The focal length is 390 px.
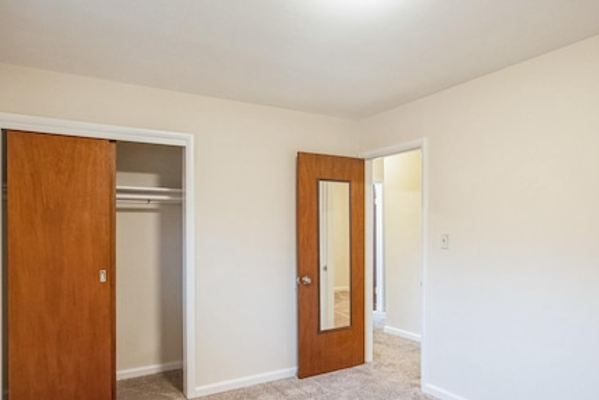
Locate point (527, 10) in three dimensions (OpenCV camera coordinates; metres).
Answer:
(1.15, -0.95, 2.04)

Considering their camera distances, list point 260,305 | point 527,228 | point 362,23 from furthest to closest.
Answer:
1. point 260,305
2. point 527,228
3. point 362,23

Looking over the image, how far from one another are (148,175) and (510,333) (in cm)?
329

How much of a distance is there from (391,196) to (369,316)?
1.75 meters

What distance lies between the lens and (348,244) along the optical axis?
12.5 feet

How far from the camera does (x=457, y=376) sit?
292 centimetres

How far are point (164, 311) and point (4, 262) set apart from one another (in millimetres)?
1418

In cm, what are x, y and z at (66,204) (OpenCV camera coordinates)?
(-161, 4, 272)

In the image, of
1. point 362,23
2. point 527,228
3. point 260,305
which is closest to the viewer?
point 362,23

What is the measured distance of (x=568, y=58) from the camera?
7.87 feet

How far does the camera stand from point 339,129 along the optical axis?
4.05m

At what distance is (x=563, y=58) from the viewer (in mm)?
2424

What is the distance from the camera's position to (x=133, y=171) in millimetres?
3662

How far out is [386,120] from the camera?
3792 millimetres

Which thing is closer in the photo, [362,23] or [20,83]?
[362,23]

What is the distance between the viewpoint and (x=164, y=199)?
3579 mm

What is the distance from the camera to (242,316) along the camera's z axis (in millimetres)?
3375

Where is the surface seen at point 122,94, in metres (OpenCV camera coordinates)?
(-1.34, -0.78, 3.04)

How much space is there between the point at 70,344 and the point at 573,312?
3.30 meters

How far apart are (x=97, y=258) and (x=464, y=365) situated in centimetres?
285

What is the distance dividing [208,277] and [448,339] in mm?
2027

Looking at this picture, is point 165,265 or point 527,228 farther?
point 165,265

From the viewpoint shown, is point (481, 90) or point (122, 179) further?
point (122, 179)
